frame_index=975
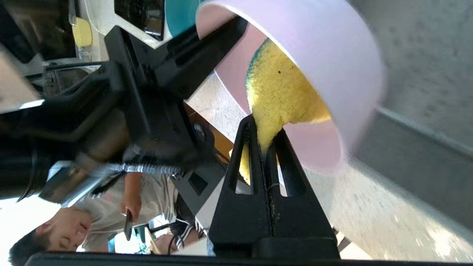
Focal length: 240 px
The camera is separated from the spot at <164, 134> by 15 cm.
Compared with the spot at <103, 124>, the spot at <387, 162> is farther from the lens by 14 cm.
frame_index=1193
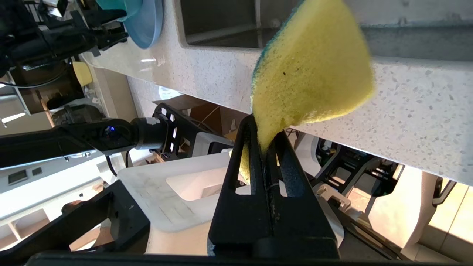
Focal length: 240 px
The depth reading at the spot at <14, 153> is 43 cm.
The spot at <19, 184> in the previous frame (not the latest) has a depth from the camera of 15 cm.
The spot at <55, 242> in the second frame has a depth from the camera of 28 cm.
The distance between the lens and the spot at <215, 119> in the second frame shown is 197 cm.
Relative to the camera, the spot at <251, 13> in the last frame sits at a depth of 59 cm.
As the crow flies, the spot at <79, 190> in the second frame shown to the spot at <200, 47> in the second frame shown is 374 cm.
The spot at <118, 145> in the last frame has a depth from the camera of 57 cm.
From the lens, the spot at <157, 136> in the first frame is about 14 cm away.
